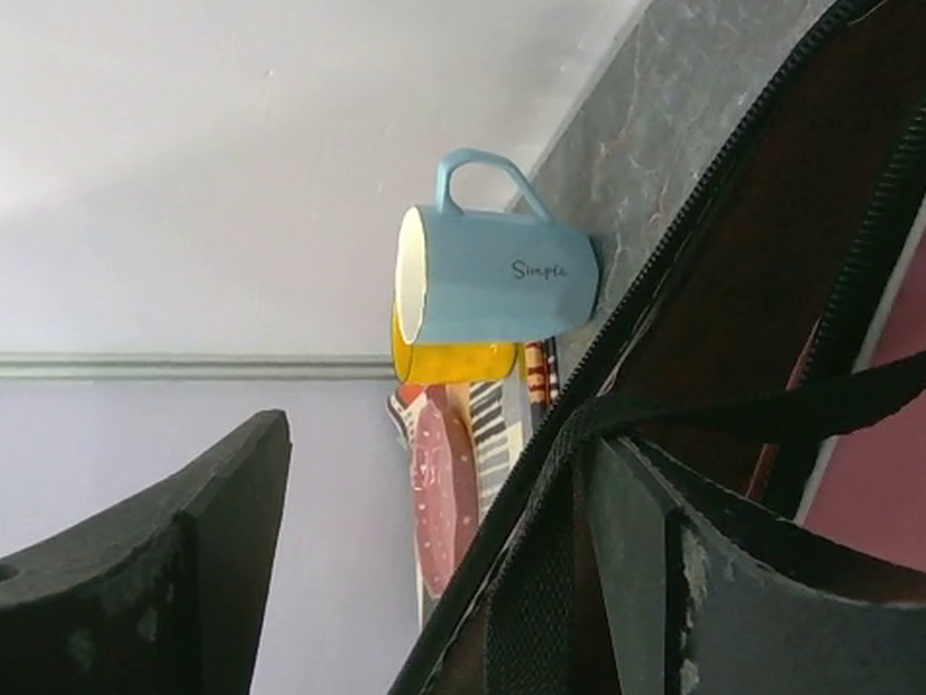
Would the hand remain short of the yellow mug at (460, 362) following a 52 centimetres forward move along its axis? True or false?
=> false
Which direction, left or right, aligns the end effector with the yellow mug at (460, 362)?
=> right
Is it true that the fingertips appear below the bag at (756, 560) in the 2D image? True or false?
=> false
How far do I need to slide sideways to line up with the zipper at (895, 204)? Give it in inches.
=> right: 3
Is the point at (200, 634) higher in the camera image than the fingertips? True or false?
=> false
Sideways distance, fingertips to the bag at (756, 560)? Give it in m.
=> right: 0.03
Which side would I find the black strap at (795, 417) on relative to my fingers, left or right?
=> right
